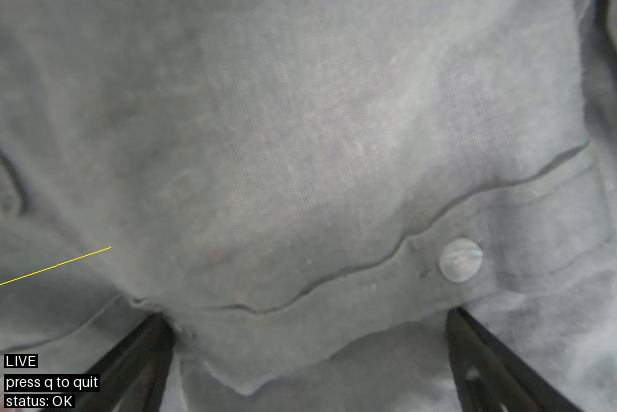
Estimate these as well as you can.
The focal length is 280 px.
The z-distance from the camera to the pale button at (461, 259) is 0.08 m.
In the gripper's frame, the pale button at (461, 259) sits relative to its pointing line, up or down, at 0.03 m up.
